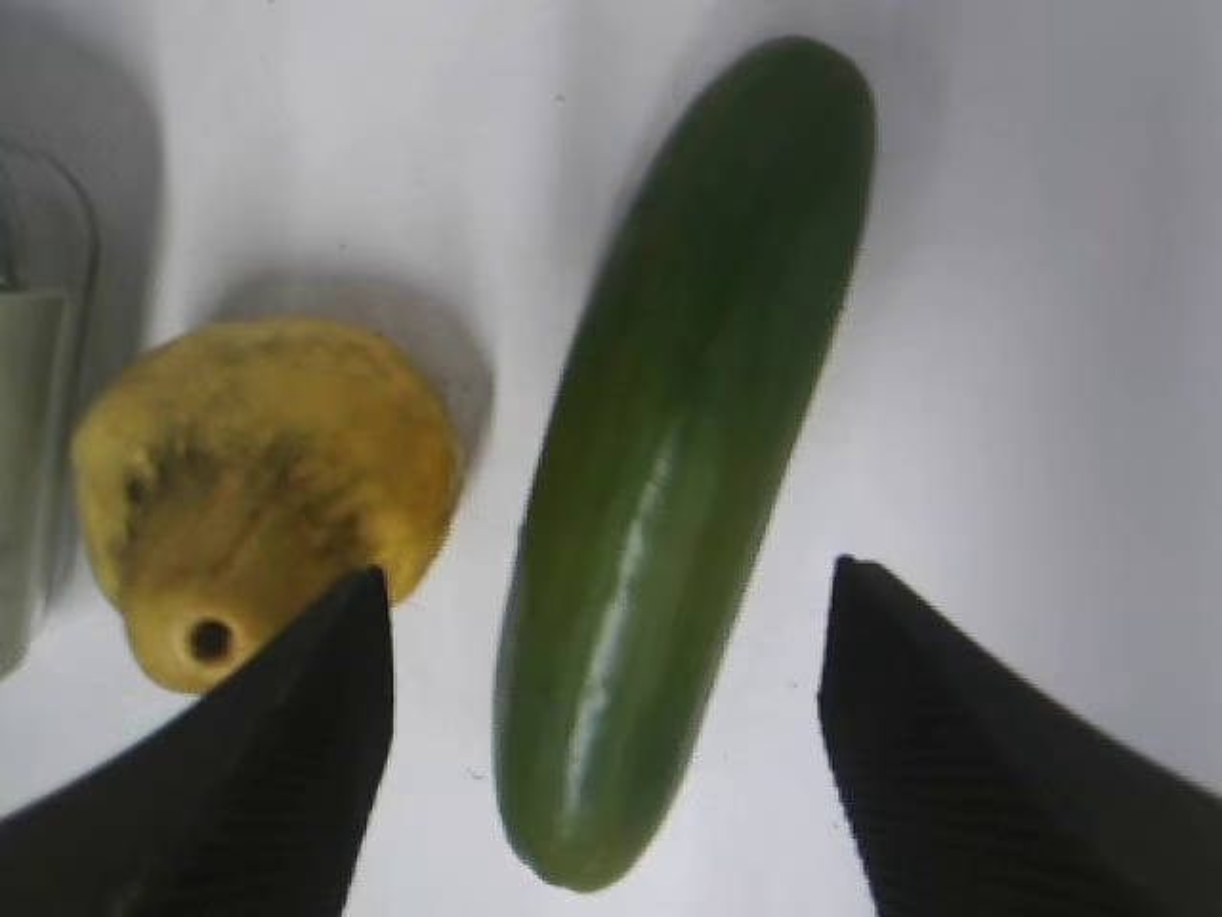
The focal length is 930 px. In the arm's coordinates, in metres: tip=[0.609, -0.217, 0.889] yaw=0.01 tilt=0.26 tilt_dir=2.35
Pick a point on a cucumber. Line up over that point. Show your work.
Cucumber: pixel (688, 440)
Where the gripper would land: (655, 490)
Error right in the picture: about 0.006 m
Error up in the picture: about 0.010 m
Picture right, in the arm's axes = (cos(yaw), sin(yaw)) = (cos(0.01), sin(0.01)) = (1.000, 0.010)
Picture up, in the arm's axes = (-sin(yaw), cos(yaw)) = (-0.010, 1.000)
Move = error right * picture right + error up * picture up = 0.006 * (1.000, 0.010) + 0.010 * (-0.010, 1.000) = (0.006, 0.010) m
Goal = tip + move = (0.609, -0.217) + (0.006, 0.010) = (0.615, -0.207) m
Distance to move = sqrt(0.006^2 + 0.010^2) = 0.012 m
Already lined up (within 0.02 m)? 0.012 < 0.02, so yes
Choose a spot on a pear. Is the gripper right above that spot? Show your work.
Pear: pixel (270, 488)
Where the gripper would land: (655, 490)
Error right in the picture: about -0.064 m
Error up in the picture: about 0.005 m
Picture right, in the arm's axes = (cos(yaw), sin(yaw)) = (cos(0.01), sin(0.01)) = (1.000, 0.010)
Picture up, in the arm's axes = (-sin(yaw), cos(yaw)) = (-0.010, 1.000)
Move = error right * picture right + error up * picture up = -0.064 * (1.000, 0.010) + 0.005 * (-0.010, 1.000) = (-0.064, 0.004) m
Goal = tip + move = (0.609, -0.217) + (-0.064, 0.004) = (0.545, -0.213) m
Distance to move = sqrt((-0.064)^2 + 0.004^2) = 0.064 m
Lined up (within 0.02 m)? 0.064 >= 0.02, so no
